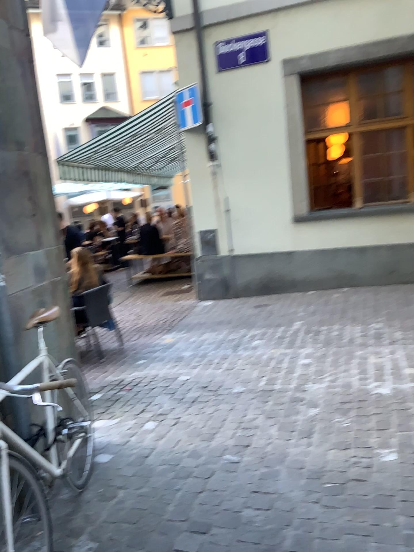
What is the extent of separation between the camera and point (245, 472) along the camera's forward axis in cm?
238

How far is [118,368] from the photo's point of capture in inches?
180

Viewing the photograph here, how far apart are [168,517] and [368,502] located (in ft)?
2.92

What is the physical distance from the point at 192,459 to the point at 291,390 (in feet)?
3.55

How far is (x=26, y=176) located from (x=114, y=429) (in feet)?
5.62

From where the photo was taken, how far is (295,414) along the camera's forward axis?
2973 mm

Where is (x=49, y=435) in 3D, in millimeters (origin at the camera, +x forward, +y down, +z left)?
(2158, 779, 736)

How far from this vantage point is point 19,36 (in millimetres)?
2434

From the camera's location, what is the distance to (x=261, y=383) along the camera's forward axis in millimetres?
3576

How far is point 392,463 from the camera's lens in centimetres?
229

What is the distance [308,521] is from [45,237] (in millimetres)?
1940

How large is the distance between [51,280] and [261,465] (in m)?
1.55

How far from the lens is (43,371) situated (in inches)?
82.4

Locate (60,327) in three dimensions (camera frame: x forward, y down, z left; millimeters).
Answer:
(2680, 338, 851)

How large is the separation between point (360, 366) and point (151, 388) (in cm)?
170

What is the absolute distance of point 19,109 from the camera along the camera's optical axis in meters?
2.39

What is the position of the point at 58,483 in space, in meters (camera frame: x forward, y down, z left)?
(2.40, 1.11, 0.77)

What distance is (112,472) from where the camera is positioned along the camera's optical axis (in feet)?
8.20
